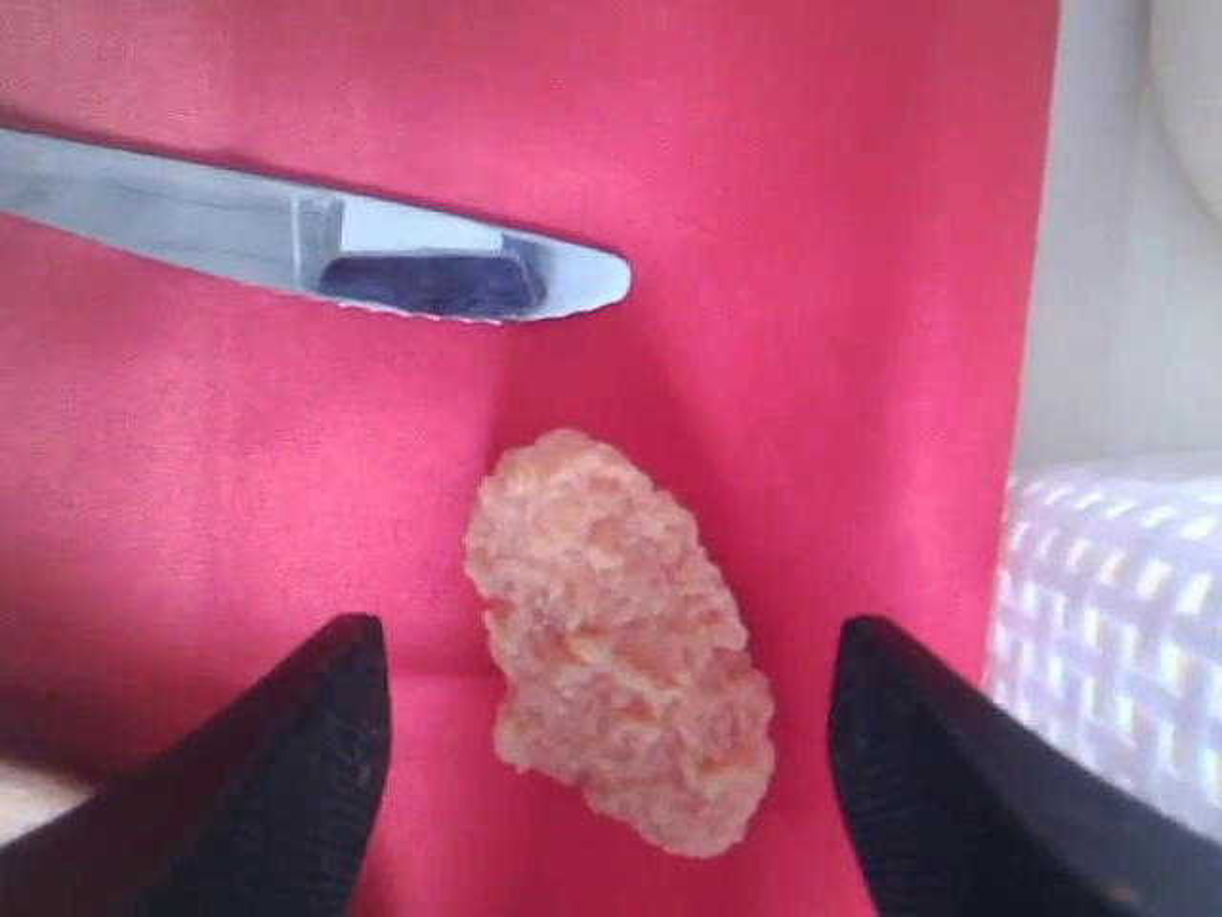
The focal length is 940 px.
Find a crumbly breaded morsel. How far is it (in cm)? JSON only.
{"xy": [613, 639], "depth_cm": 13.5}
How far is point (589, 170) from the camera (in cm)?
15.0
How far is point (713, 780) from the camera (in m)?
0.140
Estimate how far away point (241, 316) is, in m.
0.146
